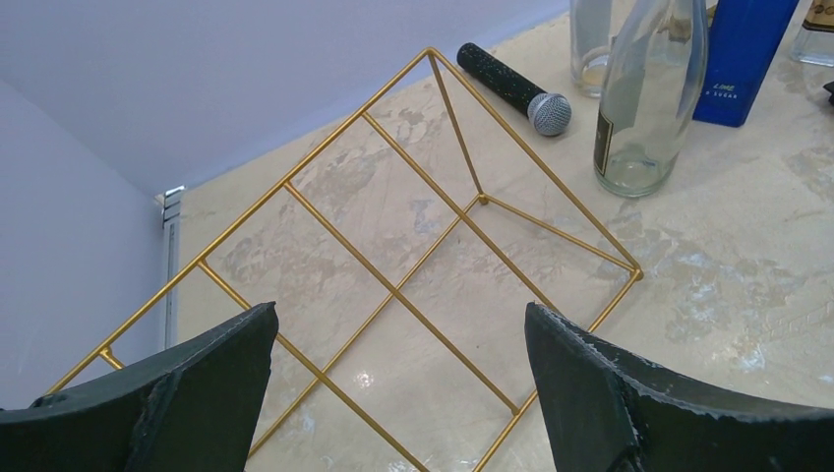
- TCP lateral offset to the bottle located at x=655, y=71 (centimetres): right 19.8
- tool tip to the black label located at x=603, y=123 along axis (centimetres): 27.3
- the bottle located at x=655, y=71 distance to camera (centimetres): 34.1
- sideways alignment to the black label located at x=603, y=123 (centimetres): right 18.3
